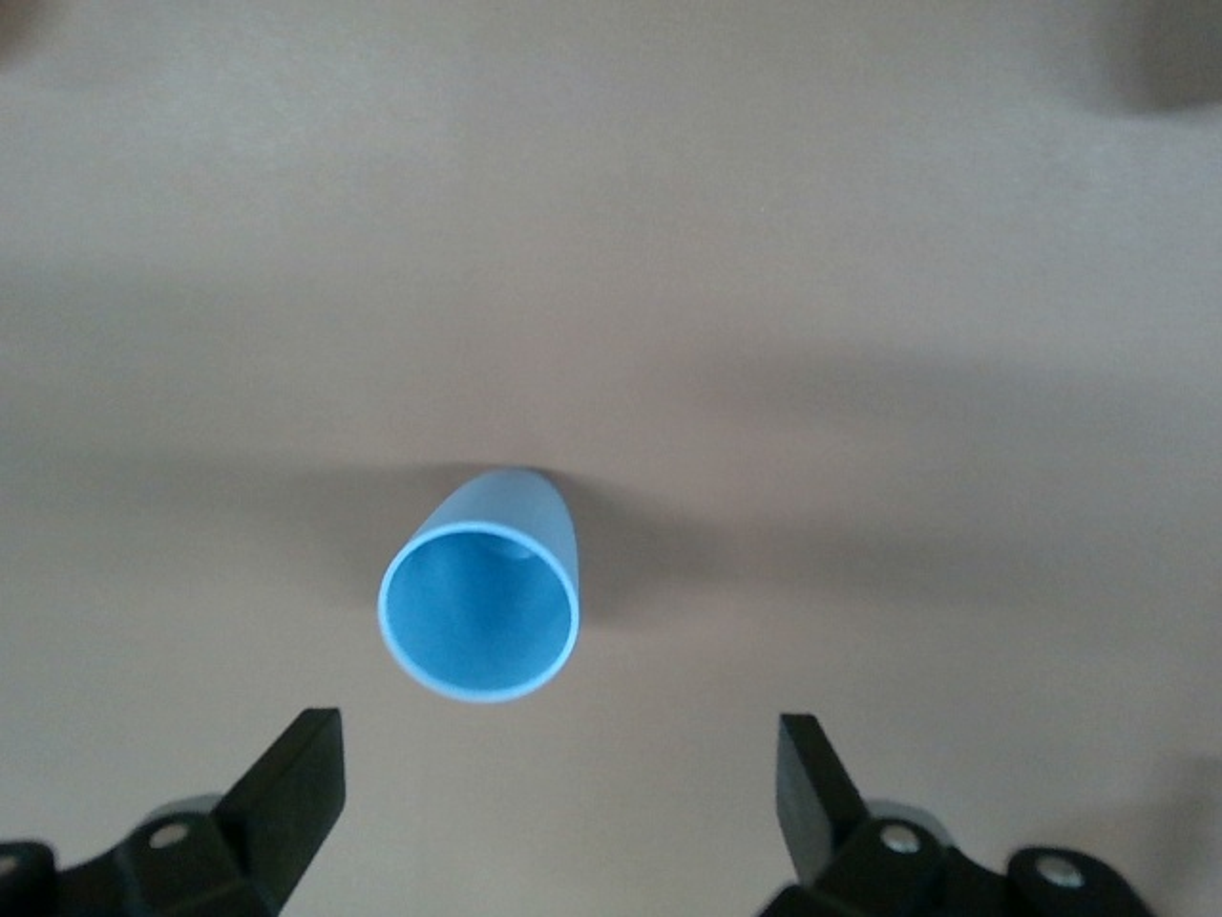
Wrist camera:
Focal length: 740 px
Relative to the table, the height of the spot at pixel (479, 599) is 4.2 cm.
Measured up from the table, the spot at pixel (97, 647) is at 0.0 cm.
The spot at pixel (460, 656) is 8.5 cm above the table.
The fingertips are 22.3 cm off the table.
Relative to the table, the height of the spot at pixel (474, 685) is 10.0 cm.
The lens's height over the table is 36.0 cm.
